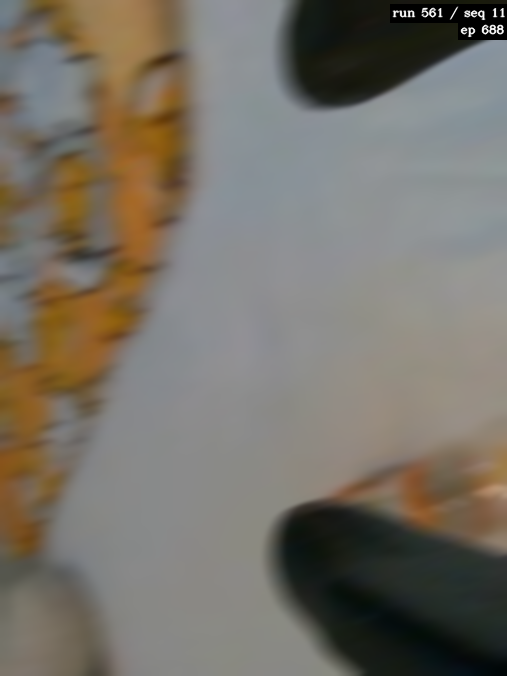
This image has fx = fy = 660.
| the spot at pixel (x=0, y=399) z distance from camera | 107.8 cm |
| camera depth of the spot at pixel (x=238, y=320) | 53.1 cm |
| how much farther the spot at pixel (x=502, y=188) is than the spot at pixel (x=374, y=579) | 25.4 cm |
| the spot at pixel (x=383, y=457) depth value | 42.7 cm |
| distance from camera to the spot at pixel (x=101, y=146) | 62.8 cm |
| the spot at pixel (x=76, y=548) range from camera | 95.7 cm |
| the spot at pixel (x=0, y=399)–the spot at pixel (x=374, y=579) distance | 109.3 cm |
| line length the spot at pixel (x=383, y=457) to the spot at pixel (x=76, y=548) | 66.9 cm |
